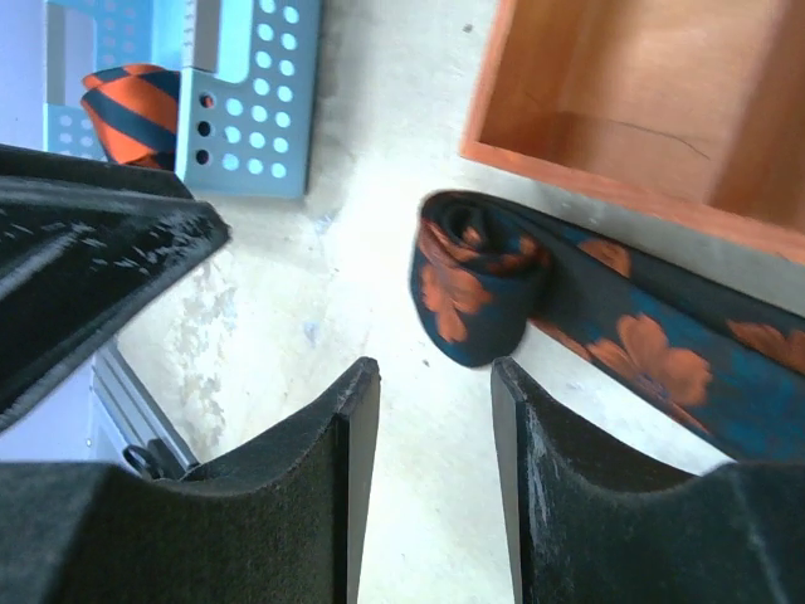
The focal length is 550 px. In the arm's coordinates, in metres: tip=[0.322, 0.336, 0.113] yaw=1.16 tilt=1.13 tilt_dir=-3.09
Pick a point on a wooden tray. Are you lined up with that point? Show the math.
Wooden tray: at (754, 118)
Spot straight below the gripper: (587, 358)
Offset right in the image ~ 0.068 m
Offset up in the image ~ 0.067 m
Image right, in the arm's axes = (cos(yaw), sin(yaw)) = (cos(1.16), sin(1.16)) = (0.399, 0.917)
Image up, in the arm's axes = (-sin(yaw), cos(yaw)) = (-0.917, 0.399)
Move = offset right * image right + offset up * image up = 0.068 * (0.399, 0.917) + 0.067 * (-0.917, 0.399) = (-0.034, 0.089) m
New position = tip + move = (0.322, 0.336) + (-0.034, 0.089) = (0.288, 0.425) m
Length of the move = sqrt((-0.034)**2 + 0.089**2) = 0.095 m
Lined up (within 0.02 m)? 0.095 >= 0.02, so no
